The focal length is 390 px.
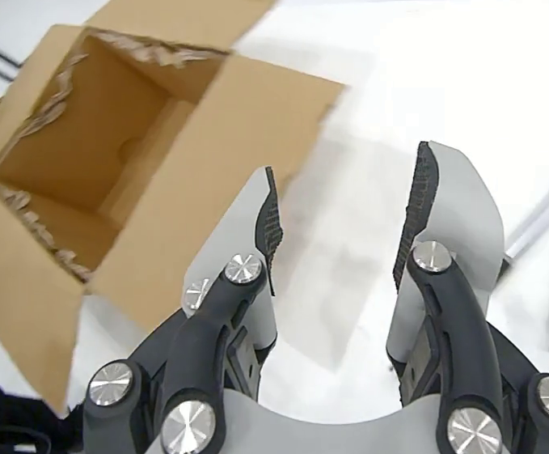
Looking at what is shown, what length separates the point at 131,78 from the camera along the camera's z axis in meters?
0.595

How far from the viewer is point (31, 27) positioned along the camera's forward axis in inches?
119.62

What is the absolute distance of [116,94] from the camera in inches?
23.56

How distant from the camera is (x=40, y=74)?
558mm

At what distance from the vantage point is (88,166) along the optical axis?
0.633 metres

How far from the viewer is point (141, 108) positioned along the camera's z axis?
0.630 meters

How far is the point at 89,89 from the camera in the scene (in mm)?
574
